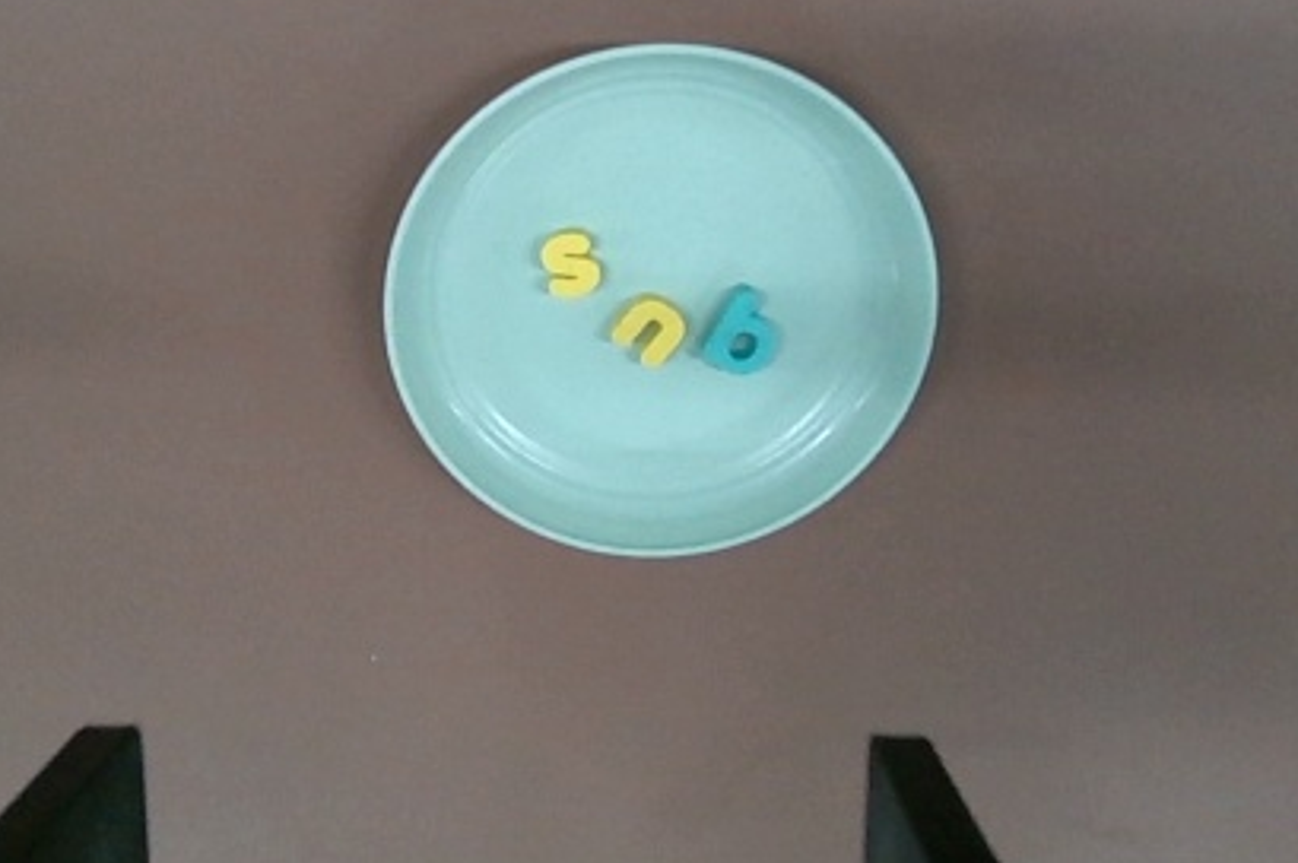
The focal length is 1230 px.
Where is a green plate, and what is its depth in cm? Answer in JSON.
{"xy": [712, 176], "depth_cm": 44.4}
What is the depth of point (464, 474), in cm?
46.8
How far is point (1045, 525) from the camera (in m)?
0.509
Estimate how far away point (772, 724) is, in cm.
54.7
